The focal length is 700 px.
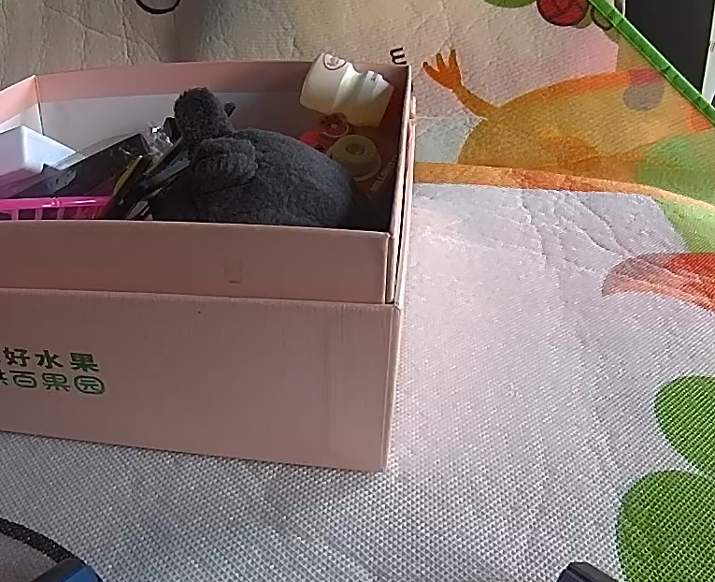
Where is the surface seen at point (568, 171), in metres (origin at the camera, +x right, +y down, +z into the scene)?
(0.160, -0.094, 0.512)

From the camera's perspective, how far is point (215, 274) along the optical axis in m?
0.155

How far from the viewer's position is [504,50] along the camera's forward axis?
0.551 m

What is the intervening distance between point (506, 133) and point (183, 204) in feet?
1.339

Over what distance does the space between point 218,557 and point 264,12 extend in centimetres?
53.3

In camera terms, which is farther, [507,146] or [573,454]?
[507,146]

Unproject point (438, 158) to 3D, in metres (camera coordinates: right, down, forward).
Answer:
(0.063, -0.104, 0.538)

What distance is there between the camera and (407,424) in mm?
197

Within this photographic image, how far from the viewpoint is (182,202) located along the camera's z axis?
0.611ft

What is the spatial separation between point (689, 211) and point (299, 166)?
25.8cm

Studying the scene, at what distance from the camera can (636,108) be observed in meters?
0.520

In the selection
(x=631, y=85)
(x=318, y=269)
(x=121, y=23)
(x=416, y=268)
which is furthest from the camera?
(x=121, y=23)

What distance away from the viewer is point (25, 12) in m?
0.705

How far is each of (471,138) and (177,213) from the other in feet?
1.315

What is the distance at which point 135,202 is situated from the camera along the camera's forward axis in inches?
7.46

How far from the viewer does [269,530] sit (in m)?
0.160

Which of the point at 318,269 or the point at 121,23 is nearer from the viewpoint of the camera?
the point at 318,269

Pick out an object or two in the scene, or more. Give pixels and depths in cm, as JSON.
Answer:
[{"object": "small cream toy", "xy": [348, 90], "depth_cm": 29.9}, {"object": "dark plush toy", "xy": [254, 171], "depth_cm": 18.5}]
